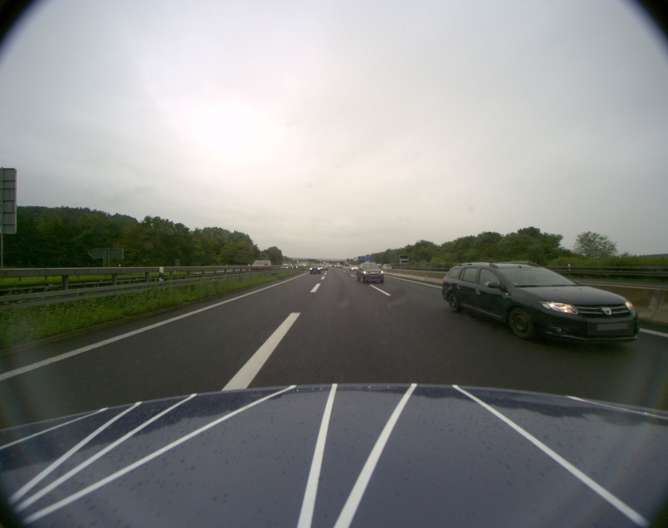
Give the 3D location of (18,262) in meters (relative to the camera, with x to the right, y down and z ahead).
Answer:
(-100.11, -1.34, 74.04)

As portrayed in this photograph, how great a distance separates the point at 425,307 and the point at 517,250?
71.2 m

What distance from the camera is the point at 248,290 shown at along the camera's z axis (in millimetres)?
16488

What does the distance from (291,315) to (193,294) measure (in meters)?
5.93

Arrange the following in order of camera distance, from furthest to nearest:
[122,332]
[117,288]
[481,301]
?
[117,288] → [122,332] → [481,301]

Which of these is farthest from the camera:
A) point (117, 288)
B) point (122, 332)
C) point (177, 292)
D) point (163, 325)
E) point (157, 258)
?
point (157, 258)

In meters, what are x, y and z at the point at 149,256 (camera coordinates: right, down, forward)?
(-30.40, -1.60, 38.47)

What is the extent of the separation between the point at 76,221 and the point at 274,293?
107688 millimetres

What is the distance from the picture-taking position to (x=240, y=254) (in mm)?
70681

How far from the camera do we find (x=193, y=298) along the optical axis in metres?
10.6

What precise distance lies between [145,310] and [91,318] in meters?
1.48

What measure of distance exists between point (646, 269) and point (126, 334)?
31000mm

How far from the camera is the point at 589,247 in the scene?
195 feet

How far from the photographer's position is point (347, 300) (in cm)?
1077

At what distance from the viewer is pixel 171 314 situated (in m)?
8.77

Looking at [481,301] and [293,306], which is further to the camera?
[293,306]

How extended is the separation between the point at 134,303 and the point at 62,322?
166 cm

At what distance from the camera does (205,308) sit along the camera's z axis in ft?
31.3

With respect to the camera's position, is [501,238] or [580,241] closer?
[580,241]

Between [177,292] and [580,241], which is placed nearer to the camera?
[177,292]

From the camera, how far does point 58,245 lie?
76809 mm

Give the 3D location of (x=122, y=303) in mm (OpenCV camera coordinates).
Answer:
(-6757, 1170, 7441)

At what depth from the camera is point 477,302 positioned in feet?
19.3
